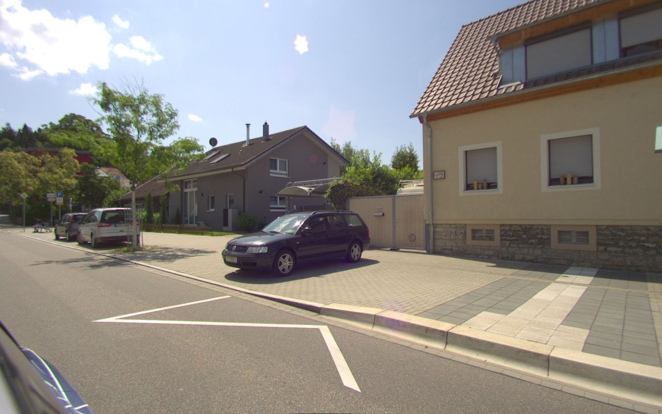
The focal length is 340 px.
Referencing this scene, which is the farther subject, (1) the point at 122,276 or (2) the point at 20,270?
(2) the point at 20,270

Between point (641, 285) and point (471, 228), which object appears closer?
point (641, 285)

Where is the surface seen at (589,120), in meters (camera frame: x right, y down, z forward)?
(6.97, -2.18, 9.08)

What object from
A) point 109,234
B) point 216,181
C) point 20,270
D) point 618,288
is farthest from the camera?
point 216,181

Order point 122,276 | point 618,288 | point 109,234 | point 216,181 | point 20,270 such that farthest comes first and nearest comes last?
point 216,181, point 109,234, point 20,270, point 122,276, point 618,288

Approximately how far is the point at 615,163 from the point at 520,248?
10.3ft

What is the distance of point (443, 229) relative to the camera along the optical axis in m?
11.7

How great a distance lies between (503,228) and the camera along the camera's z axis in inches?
413

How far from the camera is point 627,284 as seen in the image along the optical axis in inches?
303

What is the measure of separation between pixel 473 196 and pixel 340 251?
486 centimetres

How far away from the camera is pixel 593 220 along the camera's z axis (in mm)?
8999

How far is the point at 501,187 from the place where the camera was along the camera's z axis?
34.4 feet

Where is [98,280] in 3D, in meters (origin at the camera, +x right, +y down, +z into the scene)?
(-5.61, 1.78, 8.48)

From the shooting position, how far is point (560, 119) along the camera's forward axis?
9.55 meters

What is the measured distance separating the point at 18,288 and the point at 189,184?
79.4 ft

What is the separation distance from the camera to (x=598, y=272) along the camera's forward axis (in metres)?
8.98

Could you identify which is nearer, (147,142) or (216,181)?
(147,142)

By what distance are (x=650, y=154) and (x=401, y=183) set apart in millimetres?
11071

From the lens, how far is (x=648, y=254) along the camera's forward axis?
329 inches

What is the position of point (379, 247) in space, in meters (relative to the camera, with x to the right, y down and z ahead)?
(2.04, 1.54, 13.12)

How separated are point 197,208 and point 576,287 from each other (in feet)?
88.7

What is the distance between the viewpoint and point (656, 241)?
8281 mm

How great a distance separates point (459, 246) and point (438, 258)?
2.73 feet
